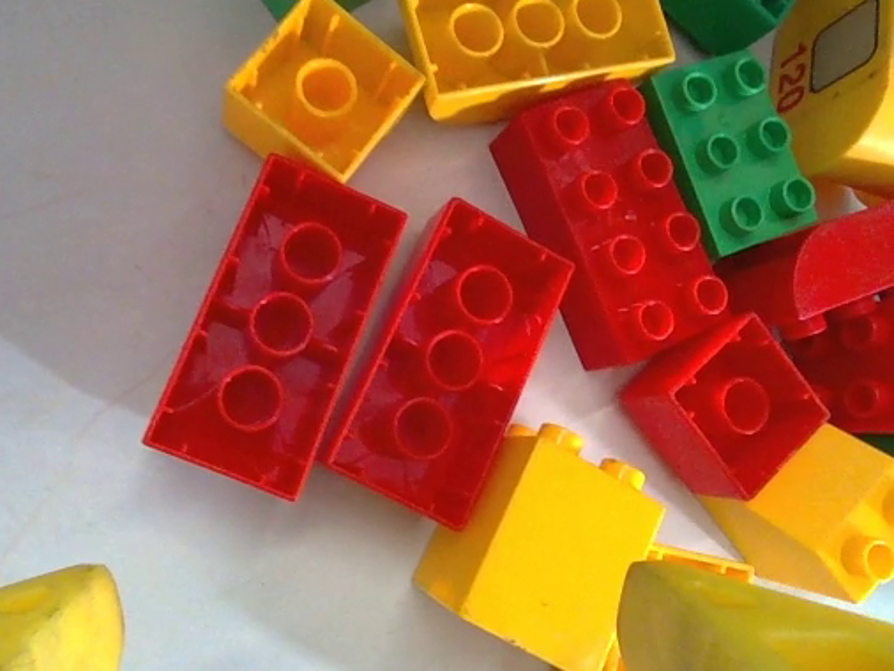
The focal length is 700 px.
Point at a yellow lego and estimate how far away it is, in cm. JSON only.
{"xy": [530, 572], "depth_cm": 13.4}
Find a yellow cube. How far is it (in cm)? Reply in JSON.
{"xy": [324, 90], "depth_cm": 15.1}
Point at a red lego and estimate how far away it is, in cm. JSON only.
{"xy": [248, 396], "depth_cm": 13.7}
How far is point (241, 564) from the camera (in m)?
0.152
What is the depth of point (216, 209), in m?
0.161
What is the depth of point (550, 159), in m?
0.159
